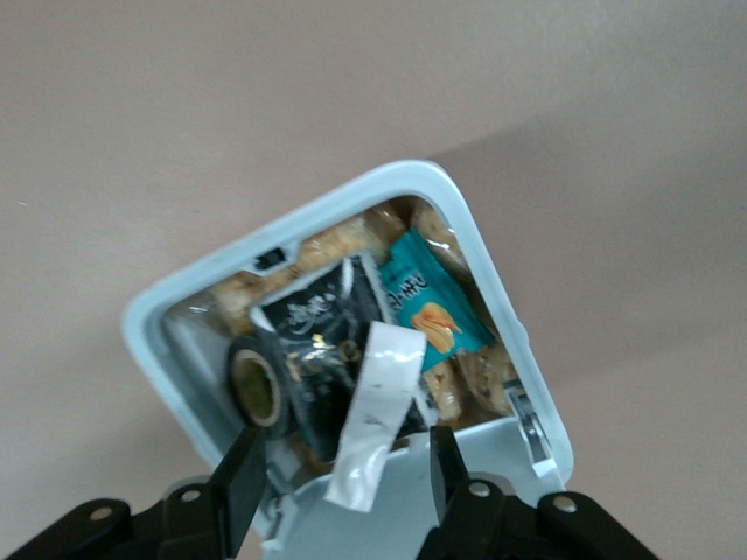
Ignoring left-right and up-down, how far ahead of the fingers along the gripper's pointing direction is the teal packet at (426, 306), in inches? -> 1.3 in along the approach axis.
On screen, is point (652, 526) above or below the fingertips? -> In the image, point (652, 526) is below the fingertips.
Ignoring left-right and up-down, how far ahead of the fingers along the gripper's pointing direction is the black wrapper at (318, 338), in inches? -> 1.3 in along the approach axis.
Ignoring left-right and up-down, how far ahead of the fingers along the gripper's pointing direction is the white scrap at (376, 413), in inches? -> 1.0 in along the approach axis.
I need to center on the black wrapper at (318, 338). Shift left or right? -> Should be left.
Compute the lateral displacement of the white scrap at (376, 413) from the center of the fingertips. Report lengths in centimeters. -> Looks like 1.1 cm right.
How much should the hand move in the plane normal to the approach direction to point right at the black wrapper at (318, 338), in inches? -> You'd move 0.5 in left and 1.3 in up.
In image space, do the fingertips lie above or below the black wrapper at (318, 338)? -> The fingertips appear below the black wrapper at (318, 338) in the frame.
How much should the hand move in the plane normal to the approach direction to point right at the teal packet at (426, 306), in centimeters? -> It's 3.2 cm right and 4.6 cm up in the gripper's frame.
